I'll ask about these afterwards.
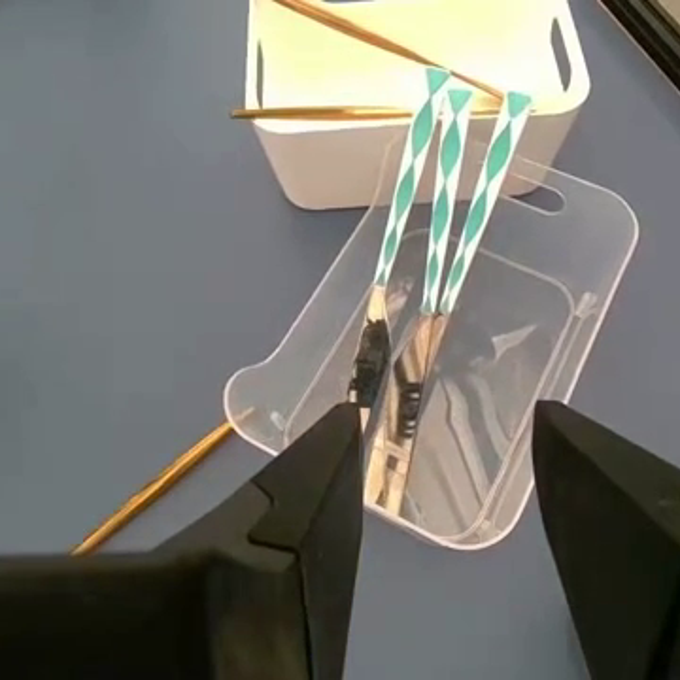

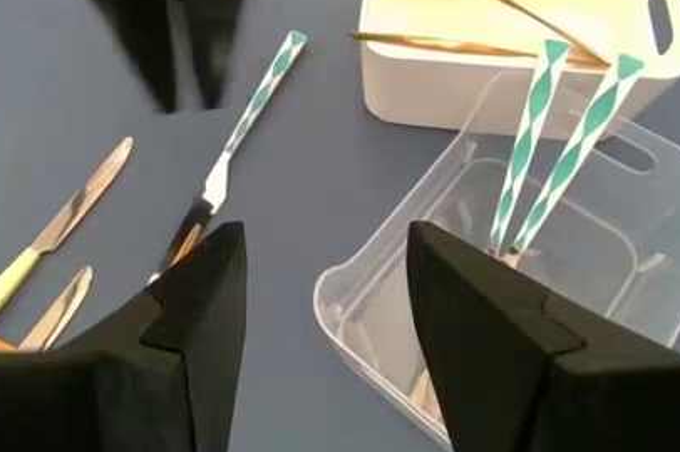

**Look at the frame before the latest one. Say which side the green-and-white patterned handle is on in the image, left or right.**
right

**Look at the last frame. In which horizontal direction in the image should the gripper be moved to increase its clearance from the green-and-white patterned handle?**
left

